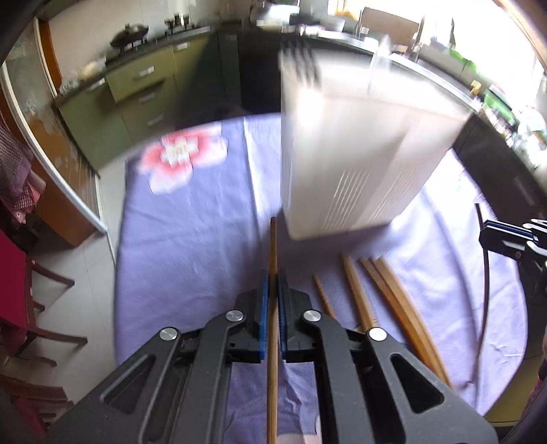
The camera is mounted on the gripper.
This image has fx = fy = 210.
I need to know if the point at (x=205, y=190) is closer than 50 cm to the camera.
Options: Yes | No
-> Yes
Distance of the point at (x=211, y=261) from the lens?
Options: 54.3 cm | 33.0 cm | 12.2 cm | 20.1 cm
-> 20.1 cm
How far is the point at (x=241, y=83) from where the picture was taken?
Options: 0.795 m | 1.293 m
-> 1.293 m
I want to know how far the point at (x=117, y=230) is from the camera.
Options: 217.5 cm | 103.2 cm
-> 103.2 cm
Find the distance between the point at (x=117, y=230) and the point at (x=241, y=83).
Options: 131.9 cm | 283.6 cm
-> 131.9 cm
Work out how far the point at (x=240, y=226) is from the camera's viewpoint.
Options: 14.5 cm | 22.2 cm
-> 22.2 cm
